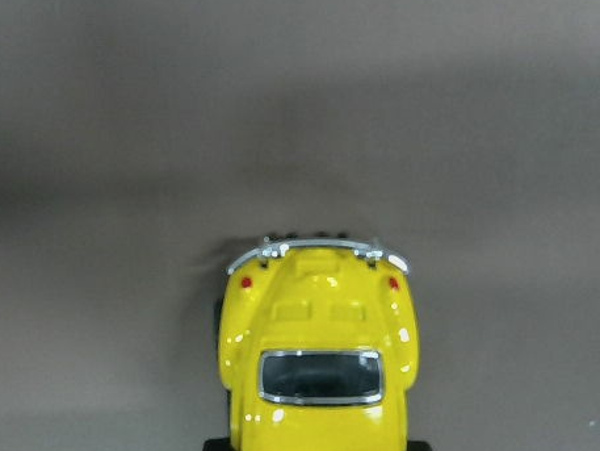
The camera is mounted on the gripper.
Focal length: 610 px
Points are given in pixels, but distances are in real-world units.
Measure the straight-line distance from the point at [275, 87] to the point at [33, 195]. Tell me briefly.
Answer:
Straight line: 63 mm.
I want to know how far the point at [514, 383] is from the camera. Tell me briefly.
Answer:
It's roughly 165 mm from the lens.
How far back from the lens is the point at [33, 195]? Tell me briefly.
Answer:
About 142 mm.
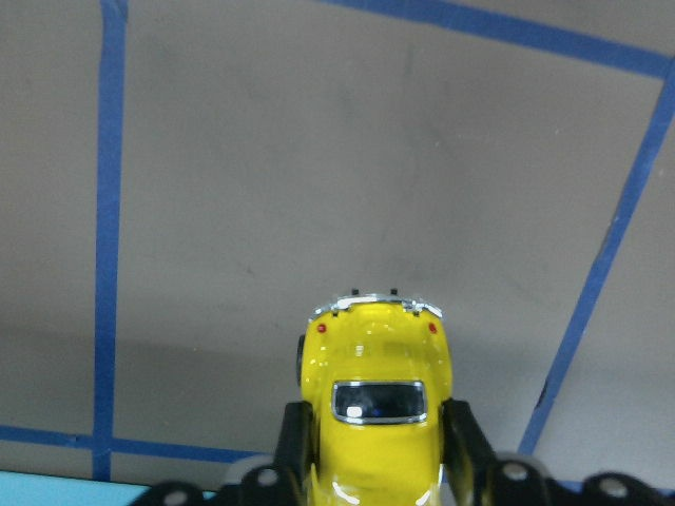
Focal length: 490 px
Measure the straight-line distance from the point at [323, 28] to the point at [331, 481]. Tell me briefly.
Answer:
Straight line: 169 mm.
I want to know how far the point at [327, 28] is from the camera. Tell me briefly.
Answer:
It's roughly 200 mm from the lens.
How far back from the lens is the point at [323, 28]? Tell me briefly.
Answer:
About 200 mm.
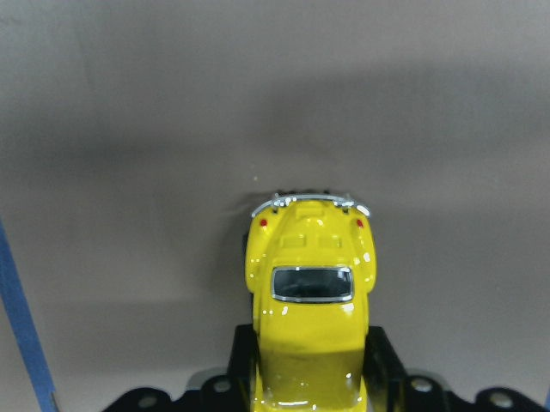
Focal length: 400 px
Measure the straight-line distance from the point at [419, 64] to the point at [433, 26]. Tell me briefly.
Answer:
Straight line: 12 mm.
I want to know how far the point at [390, 353] is from the camera. Tell me briefly.
Answer:
It's roughly 125 mm from the lens.
How far back from the lens is the point at [419, 64]? Tell me briefly.
Answer:
About 132 mm.
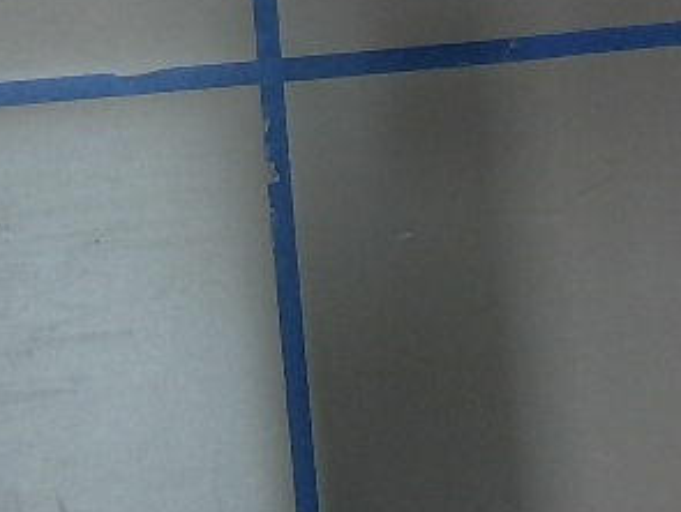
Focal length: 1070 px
Measure the straight-line distance from the point at [409, 243] to the point at [455, 56]. Tell me briefly.
Answer:
Straight line: 81 mm.
I want to know how far the point at [469, 215] is from the camera. Tell me briefly.
Answer:
It's roughly 459 mm from the lens.
How far back from the lens is the point at [229, 319]? Tell me briefly.
Answer:
About 459 mm.
